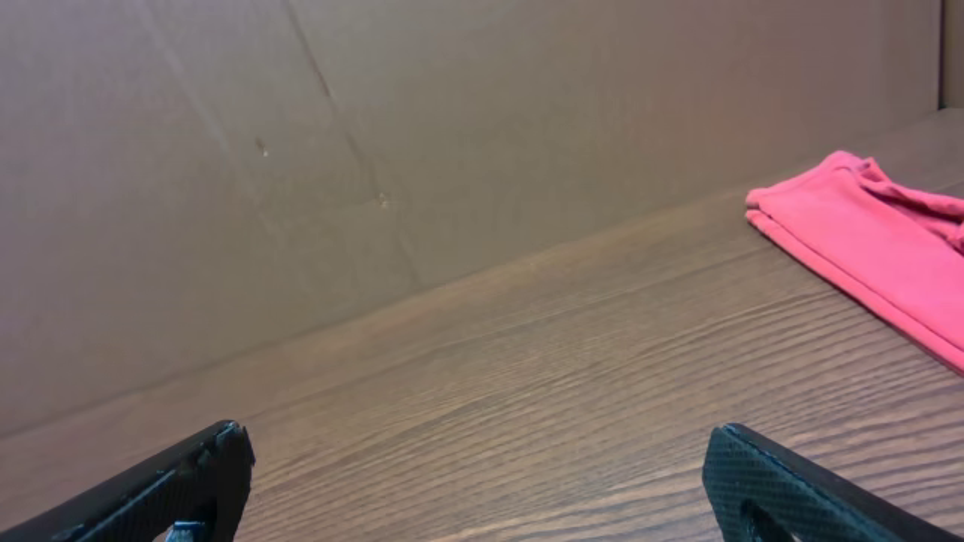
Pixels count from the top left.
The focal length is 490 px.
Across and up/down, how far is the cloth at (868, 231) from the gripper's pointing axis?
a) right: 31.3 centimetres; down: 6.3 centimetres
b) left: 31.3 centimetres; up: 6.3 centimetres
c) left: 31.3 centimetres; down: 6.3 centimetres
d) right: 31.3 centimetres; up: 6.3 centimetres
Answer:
a
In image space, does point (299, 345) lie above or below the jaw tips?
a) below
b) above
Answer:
b
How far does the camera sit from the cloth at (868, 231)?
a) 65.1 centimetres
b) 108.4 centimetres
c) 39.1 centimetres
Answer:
c
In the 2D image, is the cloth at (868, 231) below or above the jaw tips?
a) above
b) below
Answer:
a
